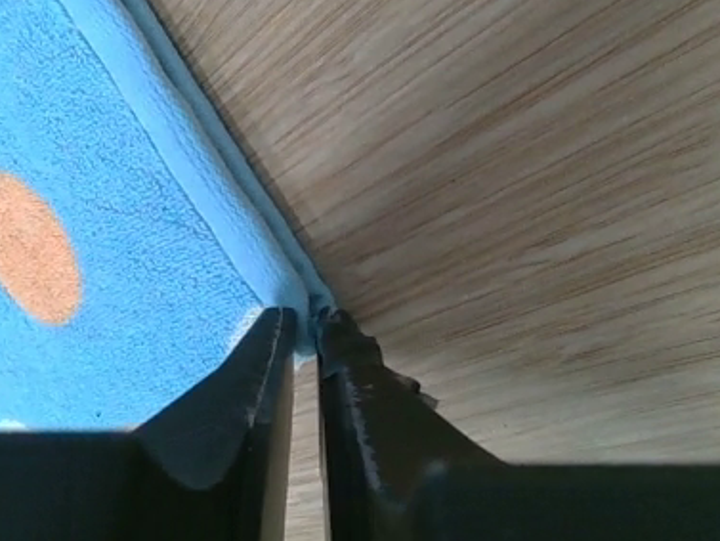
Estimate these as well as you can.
What's the depth of the point at (x=319, y=50) in this frame? A rough figure will do.
13 centimeters

How far is the point at (x=308, y=431) away from the point at (x=302, y=276)? A rough figure will do.
5 centimeters

How distant is the point at (x=560, y=62) from the point at (x=461, y=327)? A rough figure will do.
5 centimeters

Distance of the point at (x=560, y=62) from the lens? A rough figure will do.
11 centimeters

Which is nearer to the camera, would you say: the point at (x=302, y=276) or the point at (x=539, y=129)?
The point at (x=539, y=129)

depth from camera for the point at (x=461, y=327)
A rough figure will do.
14 centimeters

Which is the closer of the two, the point at (x=537, y=85) or the point at (x=308, y=431)?
The point at (x=537, y=85)

